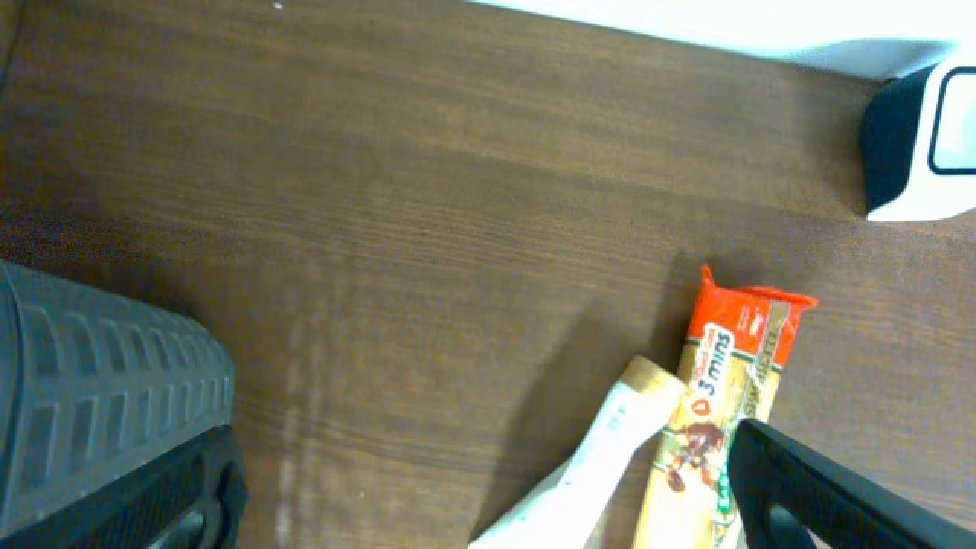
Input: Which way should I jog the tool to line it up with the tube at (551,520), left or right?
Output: right
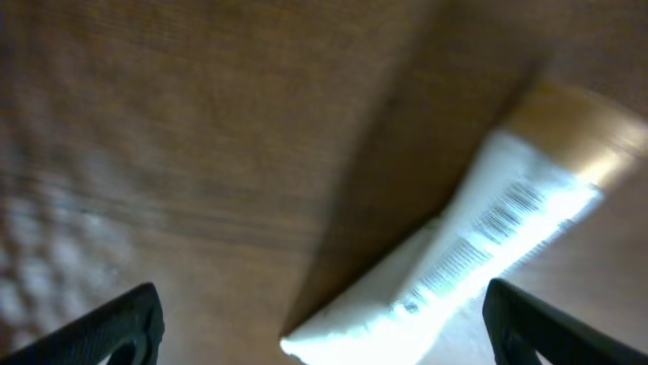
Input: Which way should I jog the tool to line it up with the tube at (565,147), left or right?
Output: right
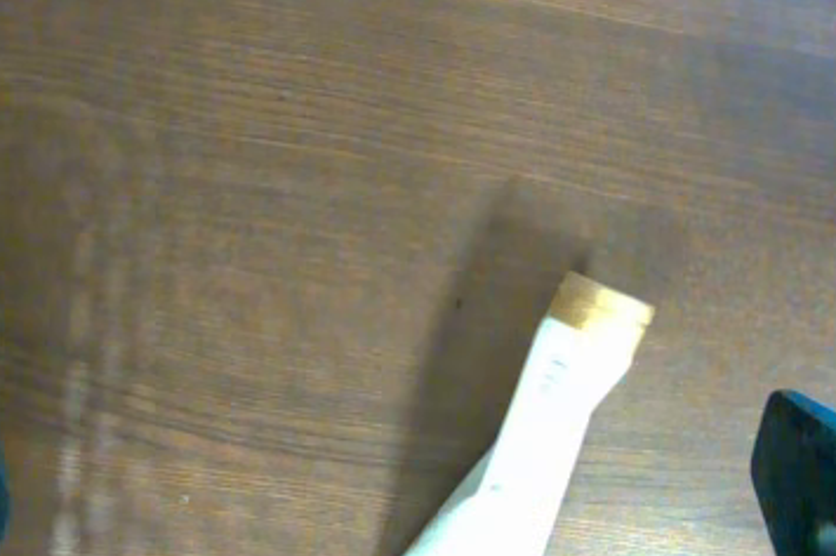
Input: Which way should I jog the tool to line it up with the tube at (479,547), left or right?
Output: right
